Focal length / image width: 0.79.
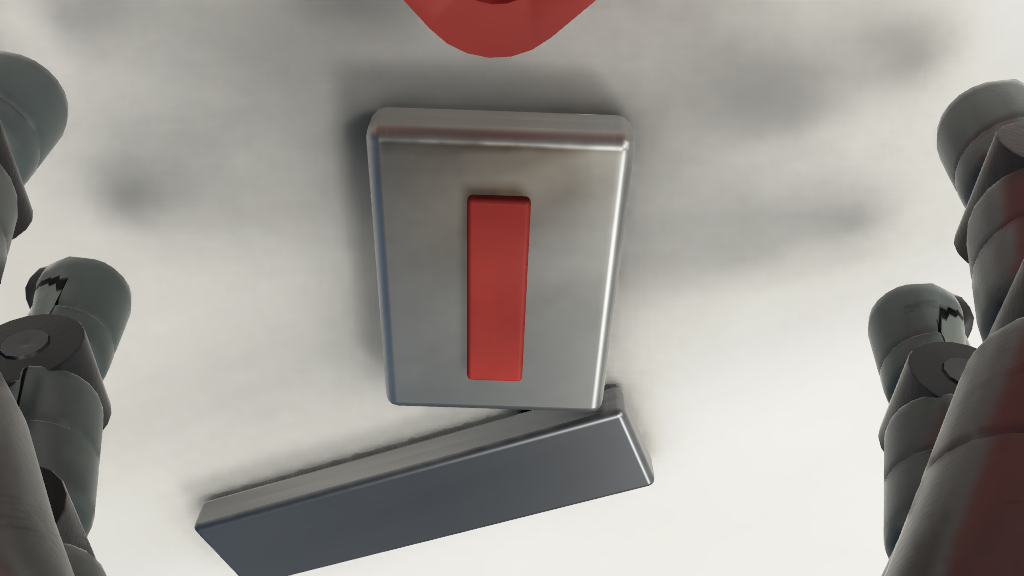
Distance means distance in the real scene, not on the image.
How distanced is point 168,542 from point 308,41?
158mm

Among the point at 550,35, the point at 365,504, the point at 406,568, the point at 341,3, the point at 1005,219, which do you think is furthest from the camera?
the point at 406,568

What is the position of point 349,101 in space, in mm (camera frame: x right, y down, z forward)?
(-31, -36, 157)

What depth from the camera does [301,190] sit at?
169 millimetres

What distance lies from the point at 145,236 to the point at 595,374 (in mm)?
102

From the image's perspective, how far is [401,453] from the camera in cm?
20.8

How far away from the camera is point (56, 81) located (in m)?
0.123

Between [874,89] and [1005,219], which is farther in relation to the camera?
[874,89]

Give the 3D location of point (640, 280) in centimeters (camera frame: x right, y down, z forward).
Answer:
(2.8, -0.2, 18.0)

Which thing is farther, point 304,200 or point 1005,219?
point 304,200

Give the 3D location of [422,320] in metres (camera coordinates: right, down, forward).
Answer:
(-0.019, 0.007, 0.172)

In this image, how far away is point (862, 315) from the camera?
185mm

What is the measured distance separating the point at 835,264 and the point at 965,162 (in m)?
0.067

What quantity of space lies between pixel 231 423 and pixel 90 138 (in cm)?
7.9

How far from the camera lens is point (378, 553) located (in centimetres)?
23.7

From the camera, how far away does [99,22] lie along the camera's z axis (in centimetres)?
14.9

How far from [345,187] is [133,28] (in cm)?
4.8

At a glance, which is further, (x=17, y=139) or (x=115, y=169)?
(x=115, y=169)

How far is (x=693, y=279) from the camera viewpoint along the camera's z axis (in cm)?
18.0

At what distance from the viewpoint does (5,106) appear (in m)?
0.109

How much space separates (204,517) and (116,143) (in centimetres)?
10.5

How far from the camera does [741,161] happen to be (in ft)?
0.536

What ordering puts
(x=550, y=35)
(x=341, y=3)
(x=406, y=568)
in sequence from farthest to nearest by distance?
(x=406, y=568) > (x=341, y=3) > (x=550, y=35)
